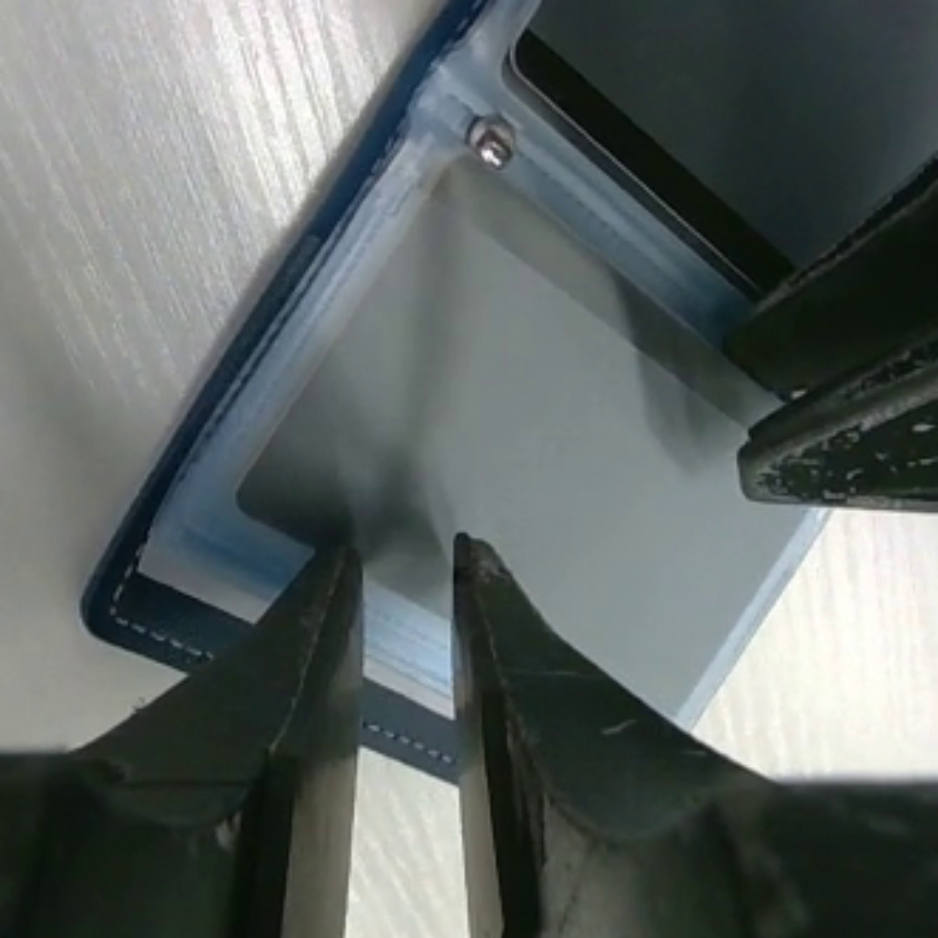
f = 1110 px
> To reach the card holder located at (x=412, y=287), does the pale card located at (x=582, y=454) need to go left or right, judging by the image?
Left
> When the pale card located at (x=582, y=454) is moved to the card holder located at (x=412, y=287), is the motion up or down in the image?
Up
